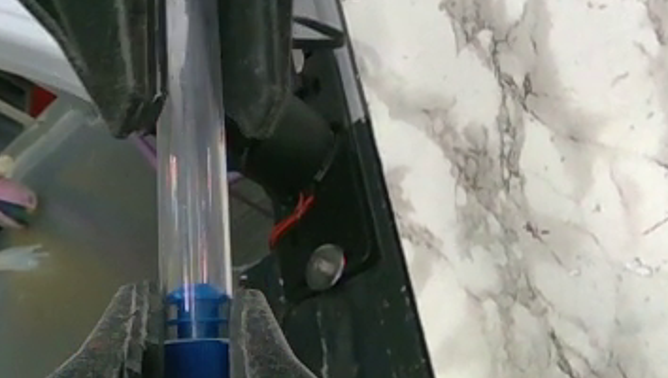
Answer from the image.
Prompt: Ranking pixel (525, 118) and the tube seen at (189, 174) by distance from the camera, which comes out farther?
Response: Pixel (525, 118)

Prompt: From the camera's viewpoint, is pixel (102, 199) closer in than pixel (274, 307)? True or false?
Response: False

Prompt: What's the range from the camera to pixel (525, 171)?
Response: Around 449 mm

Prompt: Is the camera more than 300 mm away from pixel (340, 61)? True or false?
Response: True

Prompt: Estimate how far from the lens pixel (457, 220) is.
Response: Around 465 mm

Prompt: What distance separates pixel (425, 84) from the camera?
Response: Around 527 mm

